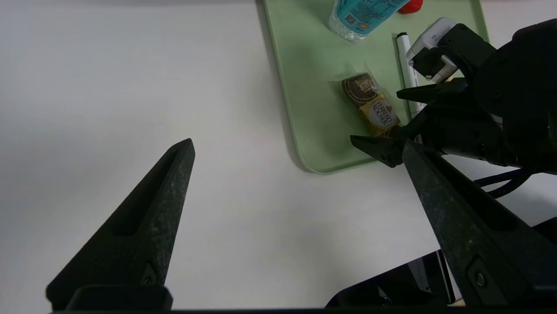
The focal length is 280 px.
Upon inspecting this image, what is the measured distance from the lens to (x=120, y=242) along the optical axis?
7.2 centimetres

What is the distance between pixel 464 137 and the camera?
0.264 m

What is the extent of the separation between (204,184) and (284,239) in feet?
0.361

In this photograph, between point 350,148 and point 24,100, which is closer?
point 24,100

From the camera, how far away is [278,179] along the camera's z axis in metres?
0.329

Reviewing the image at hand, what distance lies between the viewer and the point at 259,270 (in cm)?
31.0

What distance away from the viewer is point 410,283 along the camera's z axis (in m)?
0.443

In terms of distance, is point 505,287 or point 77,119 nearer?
point 505,287

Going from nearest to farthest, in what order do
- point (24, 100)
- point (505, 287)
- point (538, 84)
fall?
point (505, 287) → point (538, 84) → point (24, 100)

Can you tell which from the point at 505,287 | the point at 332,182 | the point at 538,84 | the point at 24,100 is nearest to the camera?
the point at 505,287

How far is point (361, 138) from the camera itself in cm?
32.7

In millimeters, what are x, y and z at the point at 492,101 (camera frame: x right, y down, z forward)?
(159, -43, 206)

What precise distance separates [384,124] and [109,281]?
33.2 cm

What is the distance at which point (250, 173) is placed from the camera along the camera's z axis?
1.048 feet

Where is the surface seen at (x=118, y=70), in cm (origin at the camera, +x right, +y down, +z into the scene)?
(-16.5, -9.1, 28.7)

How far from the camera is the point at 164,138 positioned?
29.4 centimetres

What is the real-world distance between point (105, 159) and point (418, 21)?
1.528 feet

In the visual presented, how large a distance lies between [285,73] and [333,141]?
0.103 m

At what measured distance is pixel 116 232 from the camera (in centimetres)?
7.7

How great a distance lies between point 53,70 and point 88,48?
0.039 meters

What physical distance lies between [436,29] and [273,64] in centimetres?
17.7

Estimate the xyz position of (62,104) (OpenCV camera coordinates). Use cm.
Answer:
(-20.9, -5.2, 26.8)

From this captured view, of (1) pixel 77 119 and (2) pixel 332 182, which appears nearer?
(1) pixel 77 119
